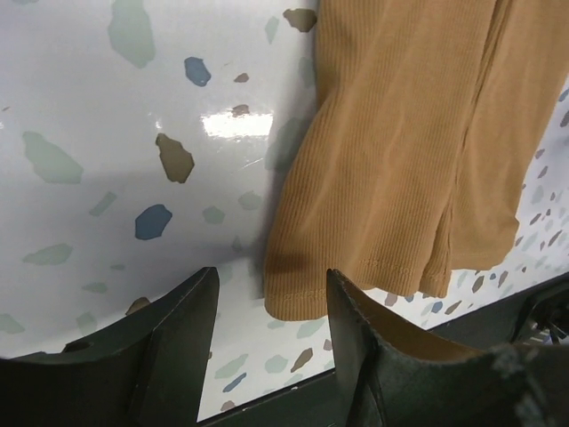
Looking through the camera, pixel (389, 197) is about 0.177 m away.
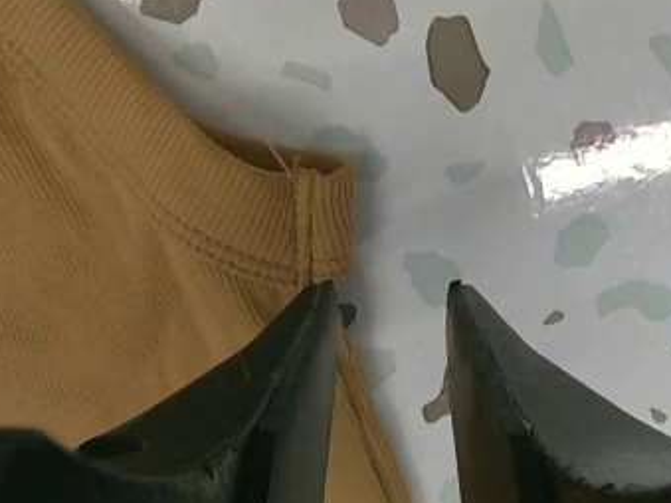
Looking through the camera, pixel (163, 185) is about 0.170 m away.
